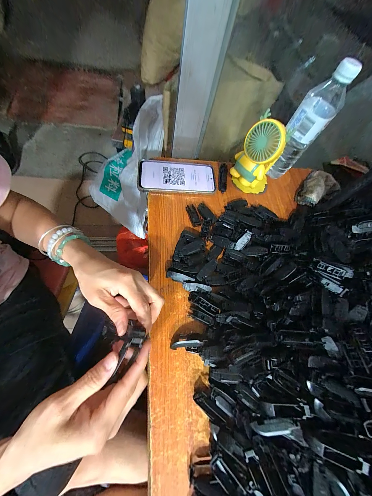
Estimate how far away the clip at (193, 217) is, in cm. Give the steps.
Edge pixels: (188, 204), (198, 226)
Real size across the view ~ 4.9 cm
Size in pixels = sqrt((198 - 188)**2 + (226 - 204)**2) = 24 px
Focal length ~ 180 px
Distance from the camera = focal length * real size / size in pixels = 180 * 4.9 / 24 = 36.8 cm
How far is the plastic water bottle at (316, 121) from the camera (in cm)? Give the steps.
Edge pixels: (357, 59), (267, 175)
Real size across the view ~ 30.1 cm
Size in pixels = sqrt((357 - 267)**2 + (175 - 59)**2) = 147 px
Distance from the camera = focal length * real size / size in pixels = 180 * 30.1 / 147 = 36.9 cm
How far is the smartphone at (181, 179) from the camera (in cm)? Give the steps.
Edge pixels: (137, 175), (214, 178)
Real size across the view ~ 16.8 cm
Size in pixels = sqrt((214 - 137)**2 + (178 - 175)**2) = 77 px
Distance from the camera = focal length * real size / size in pixels = 180 * 16.8 / 77 = 39.3 cm
